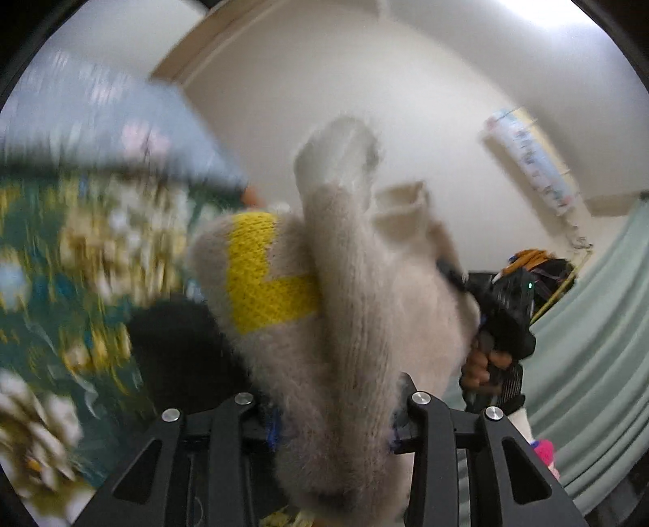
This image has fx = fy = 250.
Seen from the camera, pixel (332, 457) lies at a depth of 7.6 cm.
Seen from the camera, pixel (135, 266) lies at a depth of 27.0 cm.
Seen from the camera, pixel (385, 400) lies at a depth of 7.2 cm.
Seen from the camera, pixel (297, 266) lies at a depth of 8.3 cm.
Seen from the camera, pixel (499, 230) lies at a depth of 148.6 cm.
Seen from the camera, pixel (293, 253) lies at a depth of 8.3 cm.
